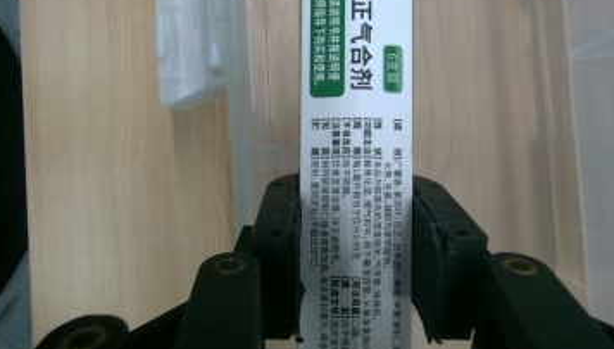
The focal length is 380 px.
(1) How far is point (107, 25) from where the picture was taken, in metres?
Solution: 0.234 metres
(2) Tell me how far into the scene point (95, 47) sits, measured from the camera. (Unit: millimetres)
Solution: 233 millimetres
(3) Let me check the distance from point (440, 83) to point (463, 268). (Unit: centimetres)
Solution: 18.7 centimetres
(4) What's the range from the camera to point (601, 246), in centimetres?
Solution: 23.1 centimetres
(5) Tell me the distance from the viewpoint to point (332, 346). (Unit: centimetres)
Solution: 9.0 centimetres
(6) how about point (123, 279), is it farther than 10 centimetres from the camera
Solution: Yes
